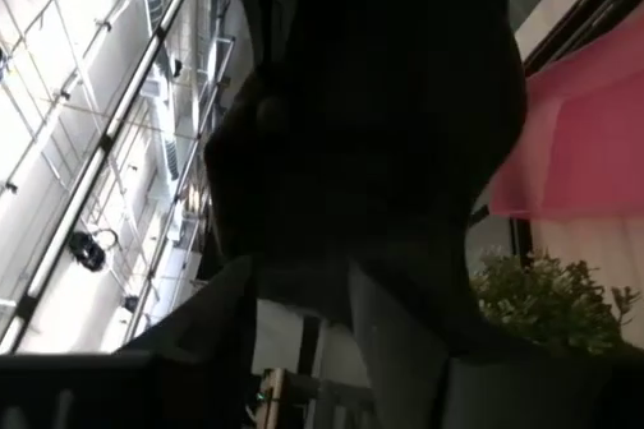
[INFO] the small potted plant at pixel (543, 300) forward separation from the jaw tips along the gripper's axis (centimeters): 16
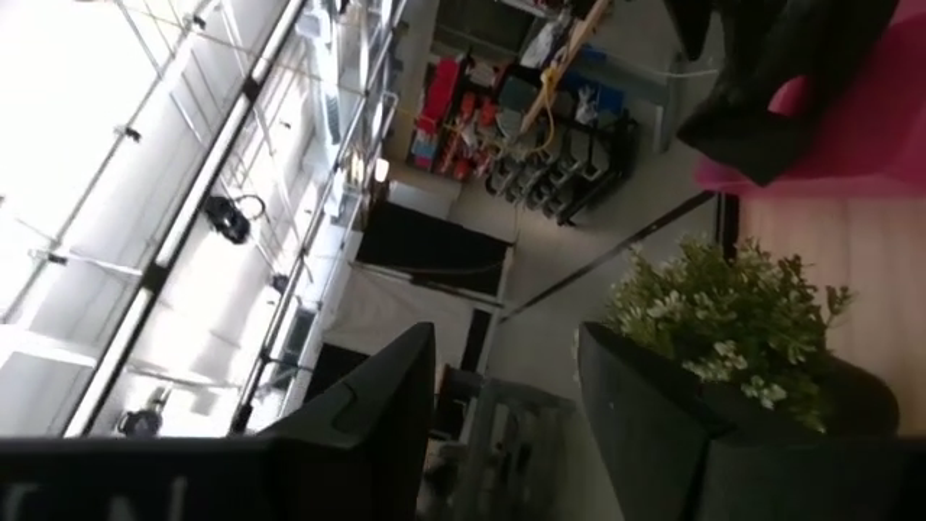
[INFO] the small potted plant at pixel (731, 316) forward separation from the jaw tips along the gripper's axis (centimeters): 16
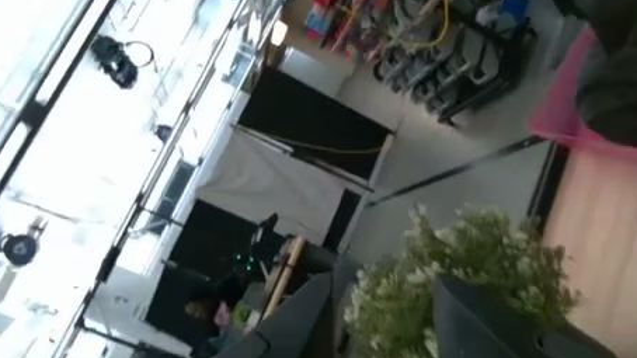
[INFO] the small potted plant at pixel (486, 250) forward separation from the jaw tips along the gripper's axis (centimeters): 20
